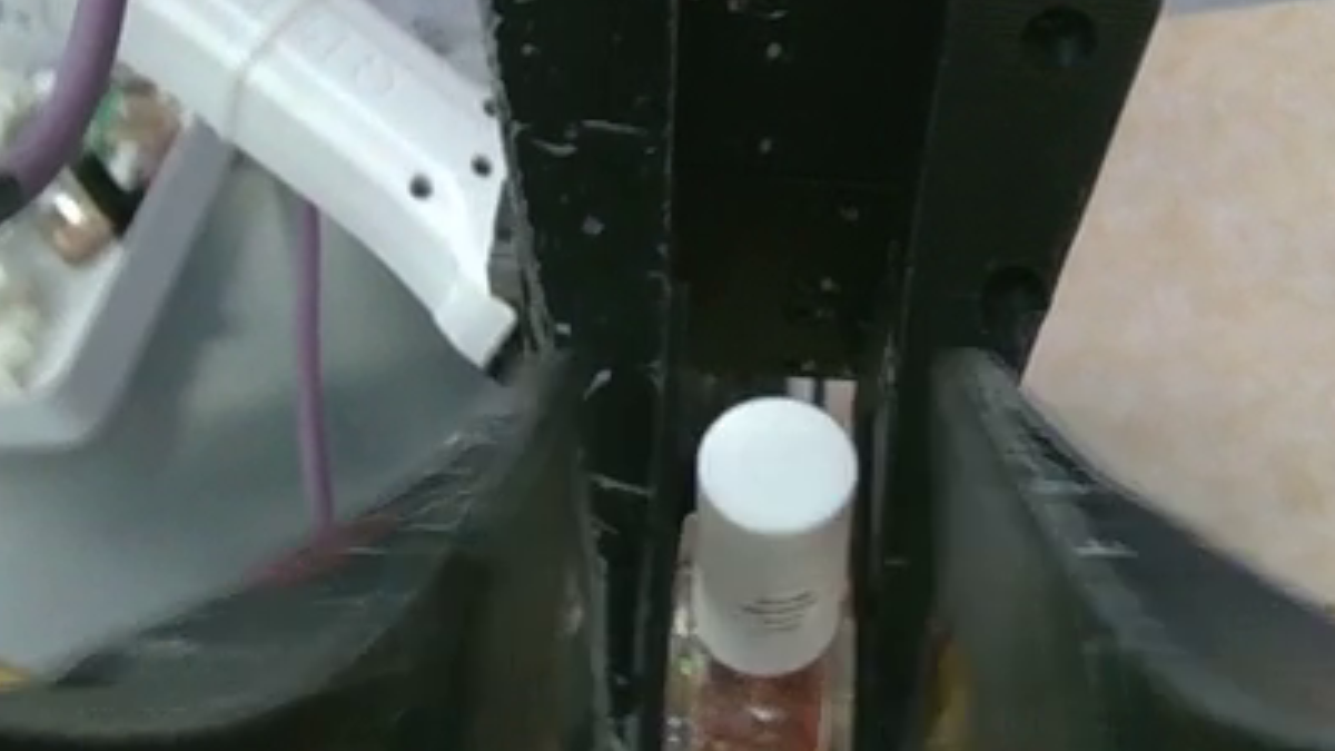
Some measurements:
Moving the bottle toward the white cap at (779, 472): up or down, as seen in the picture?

up

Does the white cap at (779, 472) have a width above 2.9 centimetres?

no

